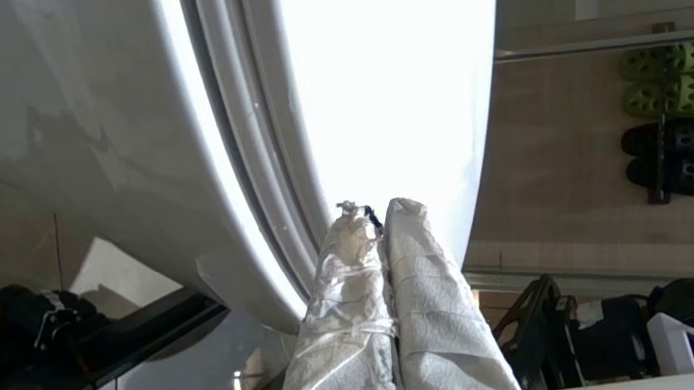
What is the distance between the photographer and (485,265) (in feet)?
4.613

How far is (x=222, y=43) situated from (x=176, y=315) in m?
0.307

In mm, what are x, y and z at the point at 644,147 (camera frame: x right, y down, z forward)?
(736, -113, 1565)

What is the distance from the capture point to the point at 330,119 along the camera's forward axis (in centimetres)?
24.8

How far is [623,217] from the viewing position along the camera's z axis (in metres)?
1.606

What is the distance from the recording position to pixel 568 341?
655 mm

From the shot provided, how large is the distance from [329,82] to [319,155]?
0.030 meters

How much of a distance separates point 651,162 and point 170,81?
1.564 metres

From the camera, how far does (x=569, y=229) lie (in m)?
1.668

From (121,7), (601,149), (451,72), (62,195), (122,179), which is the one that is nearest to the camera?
(121,7)

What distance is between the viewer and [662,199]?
5.097 ft

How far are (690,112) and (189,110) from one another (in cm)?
155.4

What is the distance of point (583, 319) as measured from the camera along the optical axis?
675 mm

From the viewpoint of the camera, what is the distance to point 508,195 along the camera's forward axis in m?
1.734

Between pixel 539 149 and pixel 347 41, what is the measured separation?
1.516 metres

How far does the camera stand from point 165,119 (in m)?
0.234

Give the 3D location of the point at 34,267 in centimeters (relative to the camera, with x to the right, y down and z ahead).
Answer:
(-33.6, 7.8, 63.8)

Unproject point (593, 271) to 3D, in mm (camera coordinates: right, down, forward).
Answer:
(512, 161, 1284)

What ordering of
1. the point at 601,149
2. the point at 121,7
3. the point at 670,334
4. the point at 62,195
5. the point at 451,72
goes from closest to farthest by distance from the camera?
the point at 121,7
the point at 62,195
the point at 451,72
the point at 670,334
the point at 601,149

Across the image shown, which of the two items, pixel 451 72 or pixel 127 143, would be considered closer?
pixel 127 143

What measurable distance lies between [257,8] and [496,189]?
1.597m

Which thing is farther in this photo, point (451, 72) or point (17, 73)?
point (451, 72)

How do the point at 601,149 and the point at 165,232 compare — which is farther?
the point at 601,149
